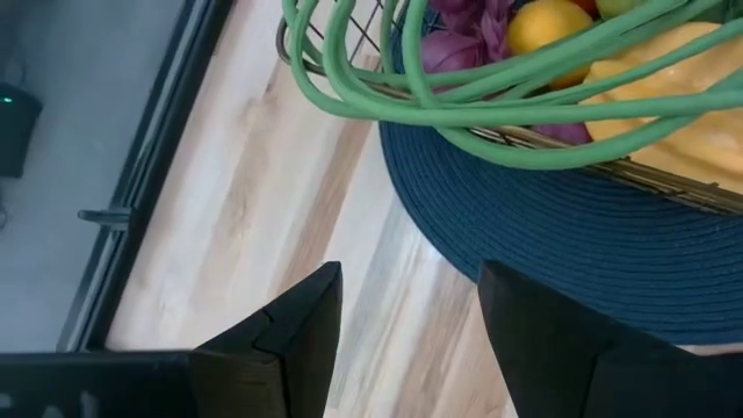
Q1. Between the pepper and the yellow lemon, which sits closer to the tool tip?
A1. The pepper.

